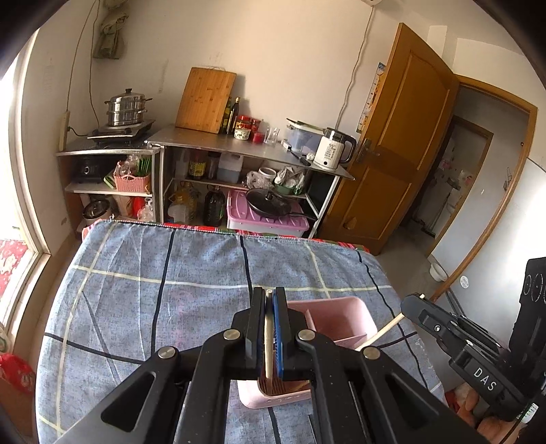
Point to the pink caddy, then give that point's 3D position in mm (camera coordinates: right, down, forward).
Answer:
[344,317], at (99, 105, 255)

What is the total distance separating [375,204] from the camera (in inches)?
59.04

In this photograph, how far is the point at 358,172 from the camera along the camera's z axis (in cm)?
128.5

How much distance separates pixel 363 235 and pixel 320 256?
1380mm

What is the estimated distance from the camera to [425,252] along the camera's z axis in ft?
7.981

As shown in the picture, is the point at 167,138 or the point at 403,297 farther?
the point at 403,297

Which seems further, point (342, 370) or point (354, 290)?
point (354, 290)

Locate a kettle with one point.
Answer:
[332, 150]

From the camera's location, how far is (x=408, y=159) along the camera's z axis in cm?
125.8

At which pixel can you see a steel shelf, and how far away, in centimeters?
[246, 147], 110.8 centimeters

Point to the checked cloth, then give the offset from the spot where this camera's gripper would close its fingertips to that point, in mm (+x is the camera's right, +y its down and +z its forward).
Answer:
(143, 307), offset (-208, 77, 157)

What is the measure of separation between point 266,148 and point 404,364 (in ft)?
3.991

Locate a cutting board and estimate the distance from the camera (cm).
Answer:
[205,99], 108.0 cm

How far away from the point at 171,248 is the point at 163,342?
0.207m

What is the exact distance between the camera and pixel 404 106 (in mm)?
976

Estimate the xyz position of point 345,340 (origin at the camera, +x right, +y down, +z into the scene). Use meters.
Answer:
(0.088, 0.120, 0.216)

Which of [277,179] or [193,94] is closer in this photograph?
[193,94]

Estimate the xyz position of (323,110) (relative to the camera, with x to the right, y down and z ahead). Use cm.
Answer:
(38.7, -94.1, 130.1)

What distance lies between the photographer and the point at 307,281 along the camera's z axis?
438mm

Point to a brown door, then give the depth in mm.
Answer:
(403, 143), 1167 mm

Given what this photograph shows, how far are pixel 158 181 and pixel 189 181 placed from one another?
1.118ft

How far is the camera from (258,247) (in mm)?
482

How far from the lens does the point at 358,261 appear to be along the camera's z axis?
0.539 m
